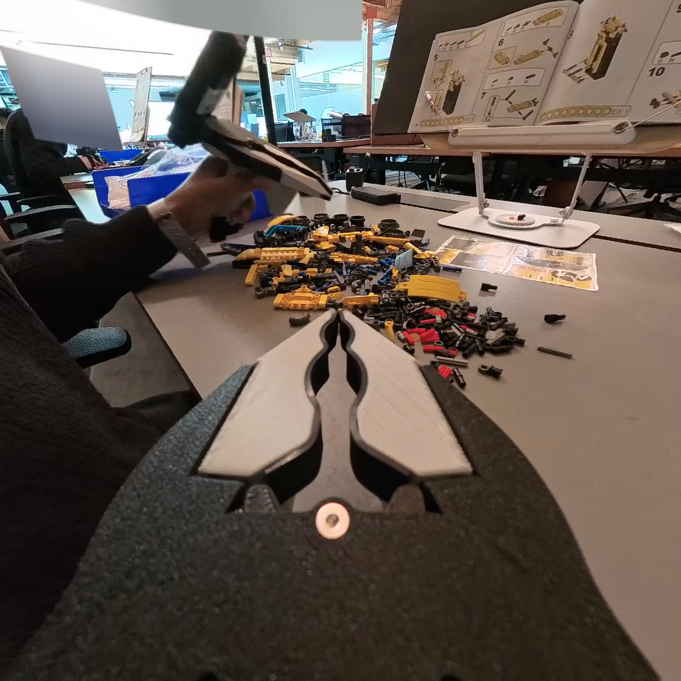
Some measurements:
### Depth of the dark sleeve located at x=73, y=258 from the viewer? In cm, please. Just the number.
31.0

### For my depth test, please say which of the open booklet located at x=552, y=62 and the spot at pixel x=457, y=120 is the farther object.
spot at pixel x=457, y=120

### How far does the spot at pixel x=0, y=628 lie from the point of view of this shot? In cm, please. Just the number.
11.2

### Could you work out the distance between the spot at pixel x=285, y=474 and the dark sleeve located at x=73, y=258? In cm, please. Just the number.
38.8

